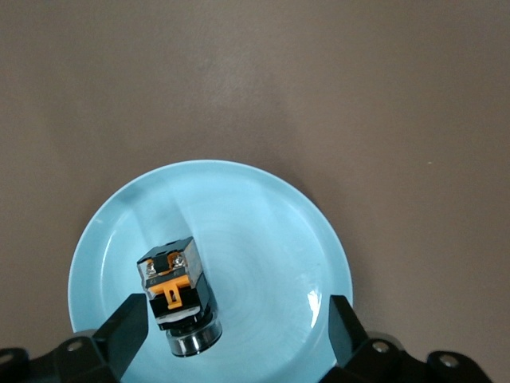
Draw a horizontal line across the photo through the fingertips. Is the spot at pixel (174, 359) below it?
Yes.
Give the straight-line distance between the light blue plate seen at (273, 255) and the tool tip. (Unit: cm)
The light blue plate seen at (273, 255) is 5.9cm away.
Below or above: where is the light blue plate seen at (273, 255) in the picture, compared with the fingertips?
In the picture, the light blue plate seen at (273, 255) is above the fingertips.
